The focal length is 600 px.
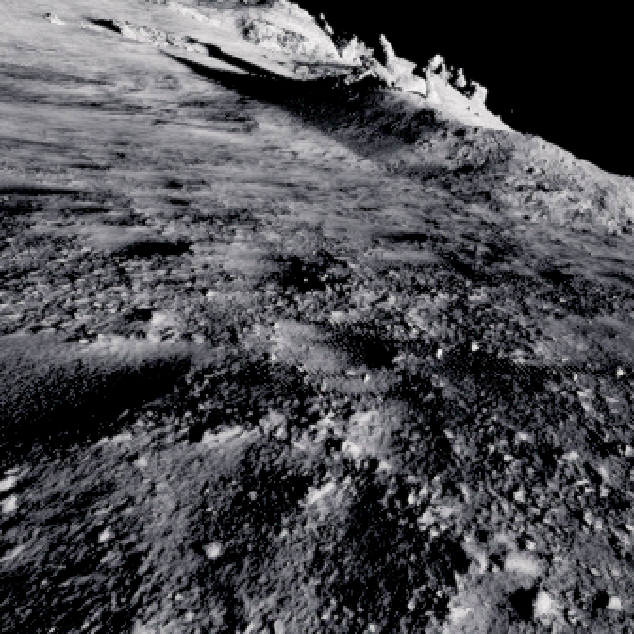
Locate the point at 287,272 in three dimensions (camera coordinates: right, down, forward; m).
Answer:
(-0.19, -0.35, 4.44)

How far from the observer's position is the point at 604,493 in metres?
1.99

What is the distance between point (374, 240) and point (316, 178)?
6747 millimetres

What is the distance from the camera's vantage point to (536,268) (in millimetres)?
6548

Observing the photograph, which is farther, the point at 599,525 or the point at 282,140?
the point at 282,140

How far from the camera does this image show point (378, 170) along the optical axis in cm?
1737

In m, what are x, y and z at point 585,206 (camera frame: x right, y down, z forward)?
(8.63, -3.54, 18.00)

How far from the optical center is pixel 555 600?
151cm

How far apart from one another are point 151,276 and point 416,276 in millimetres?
2293

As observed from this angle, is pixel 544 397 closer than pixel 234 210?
Yes

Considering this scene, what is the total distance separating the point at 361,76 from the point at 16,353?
2976 cm

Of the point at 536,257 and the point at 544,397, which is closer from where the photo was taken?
the point at 544,397

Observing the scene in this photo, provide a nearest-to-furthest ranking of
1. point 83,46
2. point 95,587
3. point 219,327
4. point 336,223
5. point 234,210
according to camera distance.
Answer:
1. point 95,587
2. point 219,327
3. point 234,210
4. point 336,223
5. point 83,46

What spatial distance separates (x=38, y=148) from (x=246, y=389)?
7.64 metres

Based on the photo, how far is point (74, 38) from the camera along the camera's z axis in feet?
99.0

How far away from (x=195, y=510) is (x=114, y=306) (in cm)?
165

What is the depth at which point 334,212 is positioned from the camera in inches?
330

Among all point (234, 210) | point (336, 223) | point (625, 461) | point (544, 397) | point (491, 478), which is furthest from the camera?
point (336, 223)

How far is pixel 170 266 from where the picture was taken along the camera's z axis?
158 inches

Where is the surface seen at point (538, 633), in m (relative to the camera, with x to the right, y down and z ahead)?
(0.51, 0.70, 1.41)

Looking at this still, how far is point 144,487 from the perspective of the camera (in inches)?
71.0

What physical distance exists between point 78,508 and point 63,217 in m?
3.61

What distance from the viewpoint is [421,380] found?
113 inches
